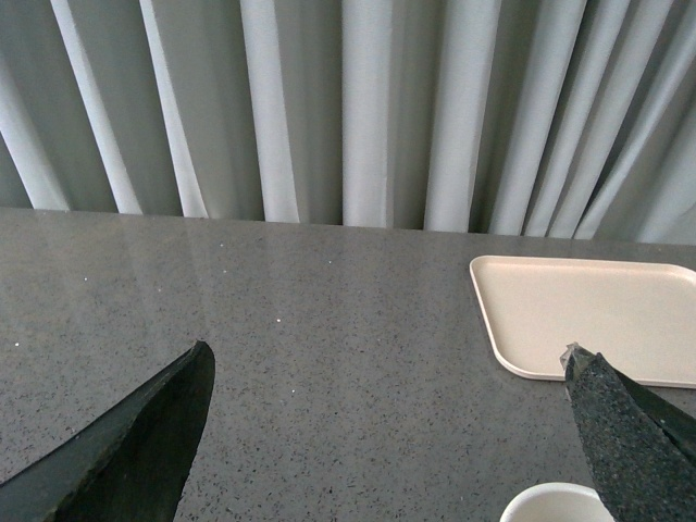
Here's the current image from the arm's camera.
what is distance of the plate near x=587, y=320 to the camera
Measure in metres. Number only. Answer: 0.494
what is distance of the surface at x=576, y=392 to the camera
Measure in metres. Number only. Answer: 0.094
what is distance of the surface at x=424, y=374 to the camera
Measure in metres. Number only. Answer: 0.418
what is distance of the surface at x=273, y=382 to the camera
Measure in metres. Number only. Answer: 0.408
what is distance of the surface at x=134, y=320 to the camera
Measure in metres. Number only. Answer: 0.490
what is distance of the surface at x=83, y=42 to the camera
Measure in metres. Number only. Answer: 0.563
